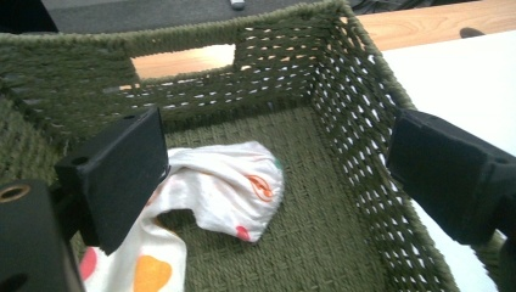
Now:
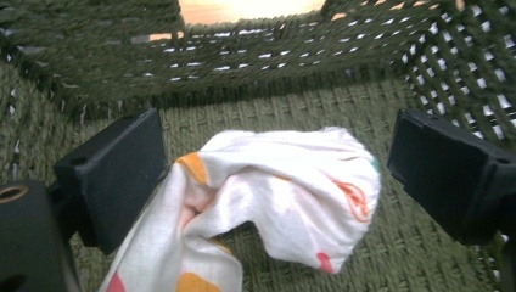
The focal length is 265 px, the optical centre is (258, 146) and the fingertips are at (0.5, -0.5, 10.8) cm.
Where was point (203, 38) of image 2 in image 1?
[154, 87]
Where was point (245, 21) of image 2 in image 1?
[181, 74]
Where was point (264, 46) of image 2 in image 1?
[197, 90]
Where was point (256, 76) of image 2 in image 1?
[196, 110]
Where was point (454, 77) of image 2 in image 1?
[332, 102]
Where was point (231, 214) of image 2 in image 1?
[171, 199]
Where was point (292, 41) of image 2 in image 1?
[216, 85]
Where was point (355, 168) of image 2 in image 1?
[261, 166]
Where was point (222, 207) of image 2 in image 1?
[164, 194]
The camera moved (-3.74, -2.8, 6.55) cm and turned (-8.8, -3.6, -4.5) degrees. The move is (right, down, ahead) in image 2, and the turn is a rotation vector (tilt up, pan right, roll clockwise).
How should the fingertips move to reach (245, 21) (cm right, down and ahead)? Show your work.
Same point in image 1: (181, 74)
Lens distortion: small
Without the rotation = (181, 74) rotated by (8.8, 3.6, 4.5) degrees = (203, 24)
Parallax in x = 203 - 245 = -42 px
Pixels from centre = 203 - 258 = -55 px
Depth = (focal length × move right - pixels from centre × move ahead) / parallax = (265 × (-3.74) - (-55) × 6.55) / (-42) = (-991.1 - (-360.25)) / (-42) = -630.85 / (-42) = 15.0 cm
Right of the camera = (x - centre x) × depth / focal length = (245 - 258) × 15.0 / 265 = -0.7 cm
Down from the camera = (y - centre y) × depth / focal length = (21 - 146) × 15.0 / 265 = -7.1 cm
Offset = (right, down, depth) - fingertips = (-0.7, -7.1, 15.0) - (0.5, -0.5, 10.8) = (-1.2, -6.6, 4.2) cm
Between the fingers? no
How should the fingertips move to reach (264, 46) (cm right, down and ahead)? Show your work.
Same point in image 1: (197, 90)
Lens distortion: small
Without the rotation = (197, 90) rotated by (8.8, 3.6, 4.5) degrees = (218, 42)
Parallax in x = 218 - 264 = -46 px
Pixels from centre = 218 - 258 = -40 px
Depth = (focal length × move right - pixels from centre × move ahead) / parallax = (265 × (-3.74) - (-40) × 6.55) / (-46) = (-991.1 - (-262)) / (-46) = -729.1 / (-46) = 15.8 cm
Right of the camera = (x - centre x) × depth / focal length = (264 - 258) × 15.8 / 265 = 0.4 cm
Down from the camera = (y - centre y) × depth / focal length = (46 - 146) × 15.8 / 265 = -6.0 cm
Offset = (right, down, depth) - fingertips = (0.4, -6.0, 15.8) - (0.5, -0.5, 10.8) = (-0.1, -5.5, 5.0) cm
Between the fingers? no
